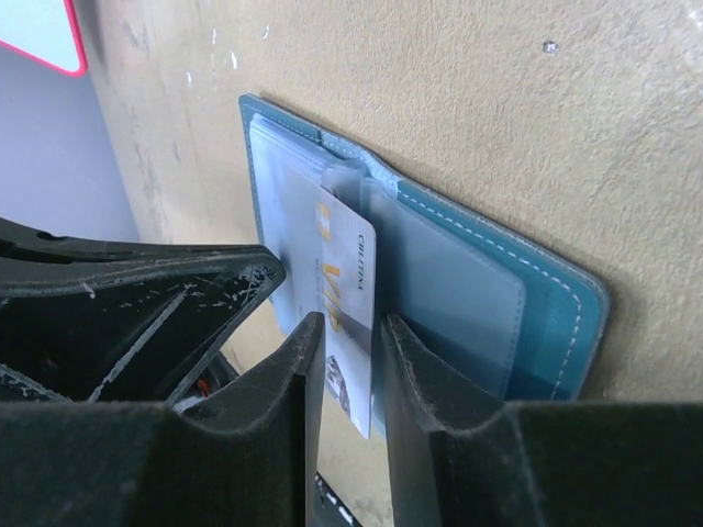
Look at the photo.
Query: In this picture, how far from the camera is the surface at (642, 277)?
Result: about 8.2 cm
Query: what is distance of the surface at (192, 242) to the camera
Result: about 38.2 cm
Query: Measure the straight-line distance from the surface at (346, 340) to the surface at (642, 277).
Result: about 9.6 cm
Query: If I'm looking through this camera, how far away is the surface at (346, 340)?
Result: about 15.9 cm
